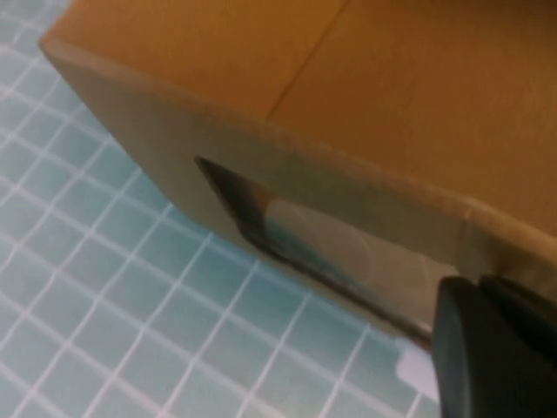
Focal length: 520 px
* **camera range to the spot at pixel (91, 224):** 46.1 centimeters
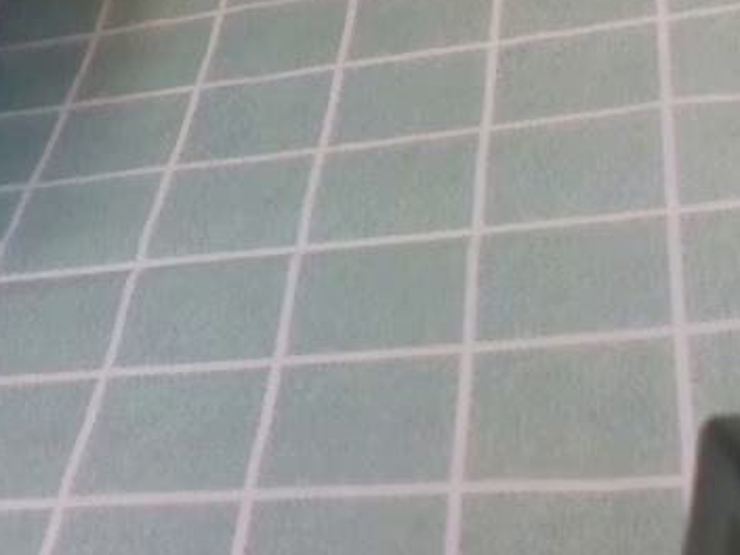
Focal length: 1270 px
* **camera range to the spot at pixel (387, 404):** 29.5 centimeters
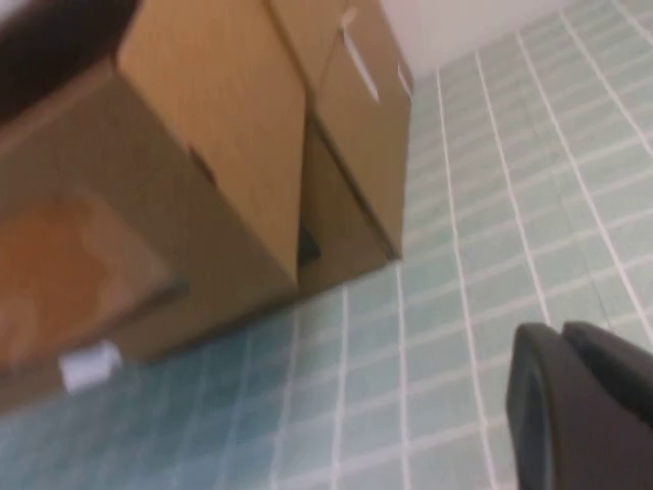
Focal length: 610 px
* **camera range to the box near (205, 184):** 26.2 centimeters
